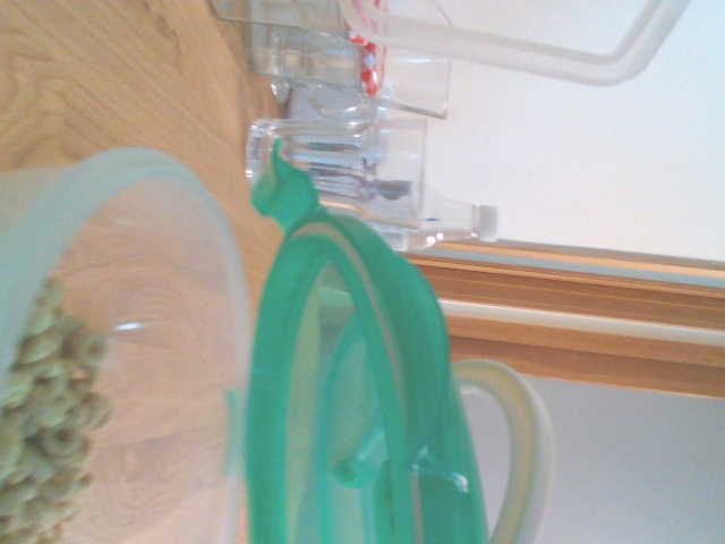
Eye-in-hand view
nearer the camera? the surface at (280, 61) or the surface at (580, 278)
The surface at (280, 61).

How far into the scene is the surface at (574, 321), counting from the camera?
Depth: 2843 millimetres.

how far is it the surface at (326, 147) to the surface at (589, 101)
It's about 551 millimetres.

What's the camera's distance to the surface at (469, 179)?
Maybe 1122 millimetres.

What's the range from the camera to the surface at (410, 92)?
I'd say 600 millimetres.

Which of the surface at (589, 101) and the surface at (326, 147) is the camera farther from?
The surface at (589, 101) is the more distant one.

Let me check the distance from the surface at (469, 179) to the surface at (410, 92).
~539 millimetres

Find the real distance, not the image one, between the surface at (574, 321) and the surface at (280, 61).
Around 2522 millimetres.

